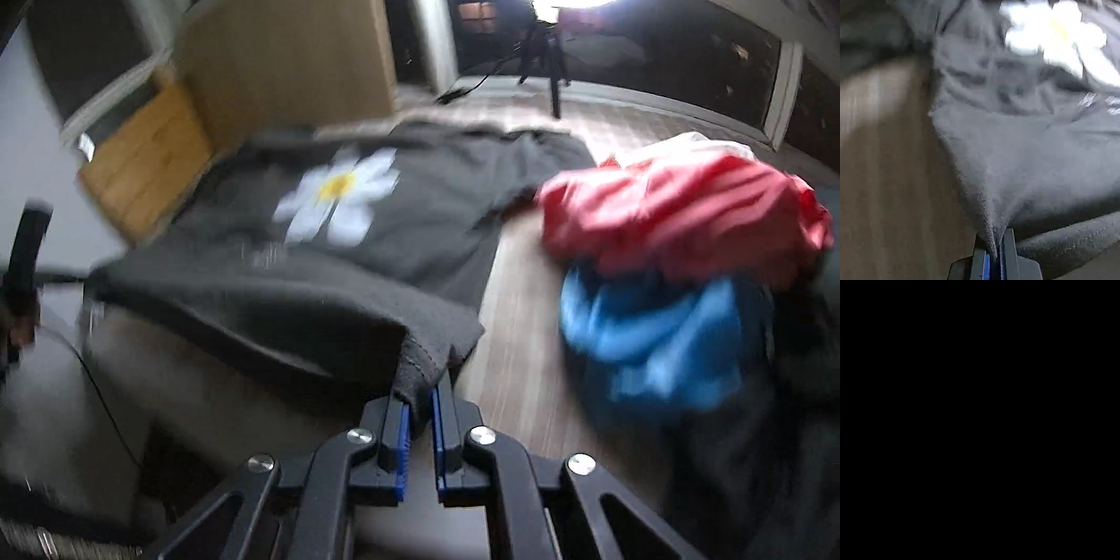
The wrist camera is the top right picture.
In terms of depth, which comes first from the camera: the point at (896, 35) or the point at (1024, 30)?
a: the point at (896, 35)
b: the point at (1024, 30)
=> a
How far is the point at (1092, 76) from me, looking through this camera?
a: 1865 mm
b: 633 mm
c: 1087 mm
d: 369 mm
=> d
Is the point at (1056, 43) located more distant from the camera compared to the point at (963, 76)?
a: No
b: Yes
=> b
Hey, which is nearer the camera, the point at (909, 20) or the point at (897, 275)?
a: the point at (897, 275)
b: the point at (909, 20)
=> a
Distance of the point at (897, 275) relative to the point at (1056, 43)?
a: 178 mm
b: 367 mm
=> b
